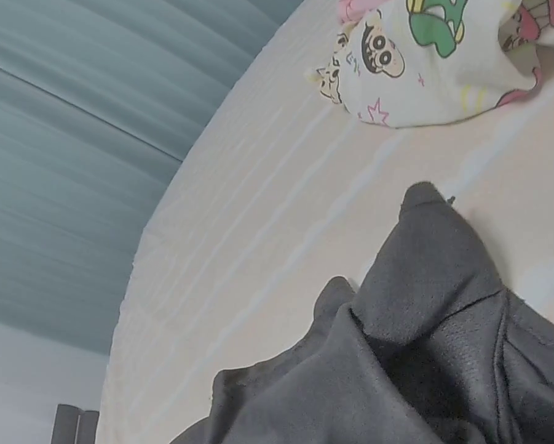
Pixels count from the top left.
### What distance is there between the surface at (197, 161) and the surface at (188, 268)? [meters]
0.53 m.

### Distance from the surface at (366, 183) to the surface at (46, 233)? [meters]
2.06 m.

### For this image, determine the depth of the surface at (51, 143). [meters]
1.48 m.

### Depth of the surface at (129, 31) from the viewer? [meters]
1.31 m.

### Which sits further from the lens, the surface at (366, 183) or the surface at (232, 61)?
The surface at (232, 61).

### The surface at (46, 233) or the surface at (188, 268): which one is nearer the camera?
The surface at (188, 268).

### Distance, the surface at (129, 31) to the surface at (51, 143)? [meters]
0.66 m.

